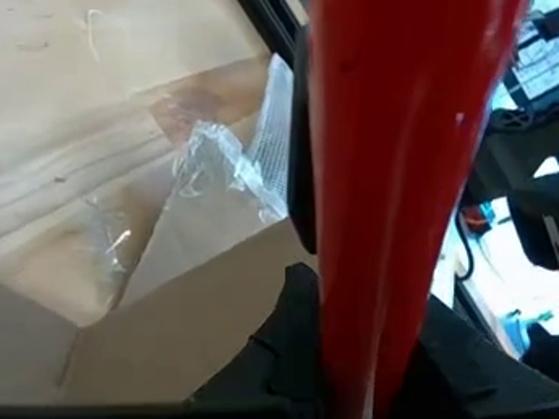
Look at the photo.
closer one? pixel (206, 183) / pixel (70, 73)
Pixel (70, 73).
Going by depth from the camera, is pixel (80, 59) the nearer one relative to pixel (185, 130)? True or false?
True.
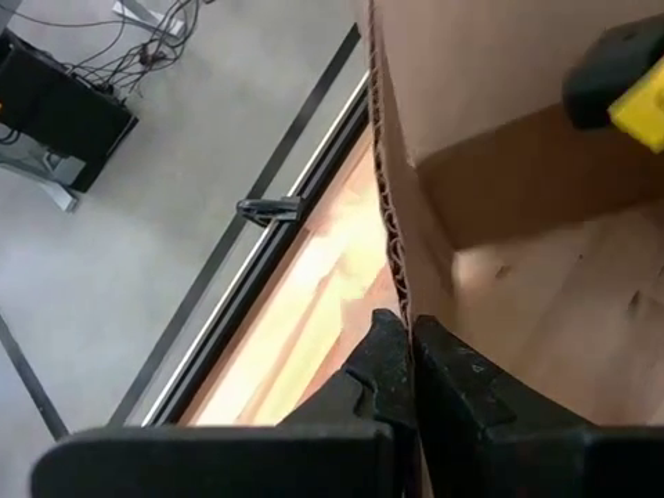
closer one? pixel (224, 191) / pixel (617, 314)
Pixel (617, 314).
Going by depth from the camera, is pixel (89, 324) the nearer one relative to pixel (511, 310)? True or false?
False.
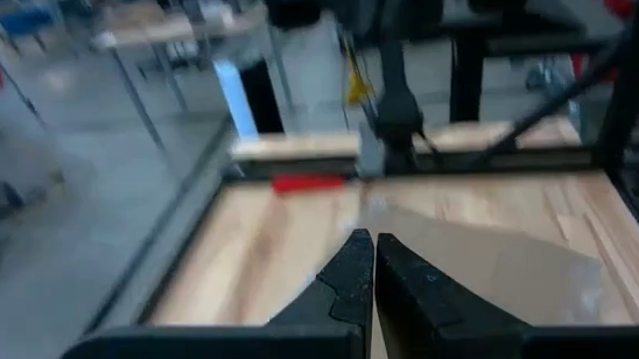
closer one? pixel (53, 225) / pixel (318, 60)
Pixel (53, 225).
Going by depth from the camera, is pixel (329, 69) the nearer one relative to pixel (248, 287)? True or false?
False.
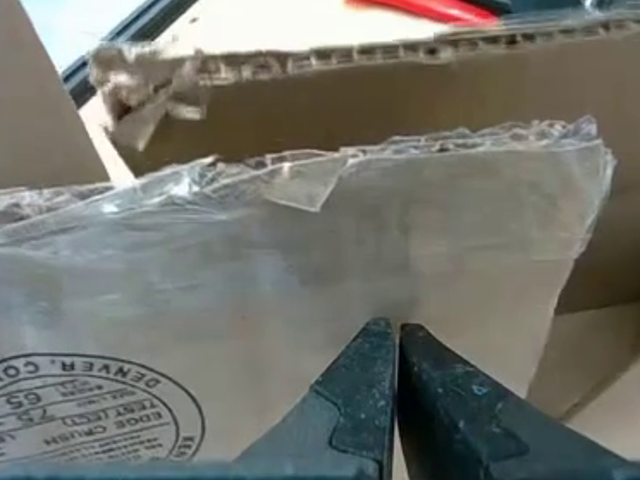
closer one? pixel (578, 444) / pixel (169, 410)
Pixel (578, 444).
